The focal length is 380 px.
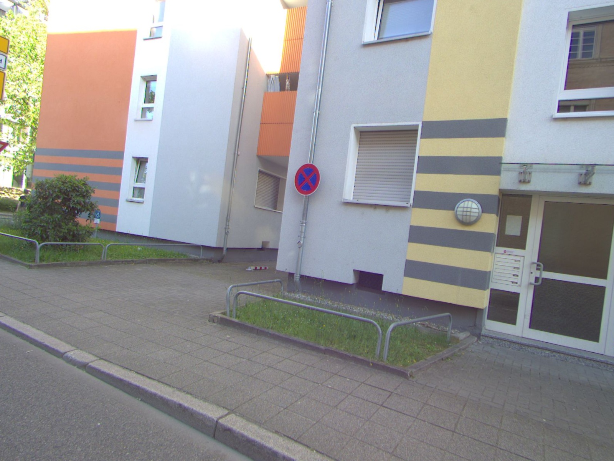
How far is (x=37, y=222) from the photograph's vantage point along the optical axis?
915cm

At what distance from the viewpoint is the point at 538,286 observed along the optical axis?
18.4 ft

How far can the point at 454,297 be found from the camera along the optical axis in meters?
5.86

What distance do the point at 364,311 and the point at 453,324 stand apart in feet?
5.03

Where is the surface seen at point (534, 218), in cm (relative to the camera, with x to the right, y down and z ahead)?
(349, -18, 577)

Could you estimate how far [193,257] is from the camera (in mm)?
11752

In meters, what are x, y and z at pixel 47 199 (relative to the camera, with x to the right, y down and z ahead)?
(-6.61, -0.76, 9.72)

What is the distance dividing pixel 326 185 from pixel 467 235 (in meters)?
2.63

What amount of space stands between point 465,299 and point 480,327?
477 mm

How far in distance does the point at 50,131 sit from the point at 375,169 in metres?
15.0

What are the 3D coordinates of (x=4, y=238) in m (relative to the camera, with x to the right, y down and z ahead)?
(-8.06, 0.21, 10.16)

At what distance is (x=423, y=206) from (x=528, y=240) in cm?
163

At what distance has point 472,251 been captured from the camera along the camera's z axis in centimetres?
578

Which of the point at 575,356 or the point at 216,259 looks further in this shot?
the point at 216,259

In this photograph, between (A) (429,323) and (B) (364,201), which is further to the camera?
(B) (364,201)

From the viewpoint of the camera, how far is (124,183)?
45.2 ft

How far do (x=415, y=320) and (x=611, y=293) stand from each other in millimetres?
2713

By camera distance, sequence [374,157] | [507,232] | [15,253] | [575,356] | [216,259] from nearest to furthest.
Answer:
[575,356] < [507,232] < [374,157] < [15,253] < [216,259]

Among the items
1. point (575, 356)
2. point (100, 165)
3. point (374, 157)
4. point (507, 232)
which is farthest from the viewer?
point (100, 165)

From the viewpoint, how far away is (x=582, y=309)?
5.42m

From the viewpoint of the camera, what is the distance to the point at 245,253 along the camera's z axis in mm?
13641

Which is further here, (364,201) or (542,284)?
(364,201)

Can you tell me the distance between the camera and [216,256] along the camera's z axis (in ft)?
40.0
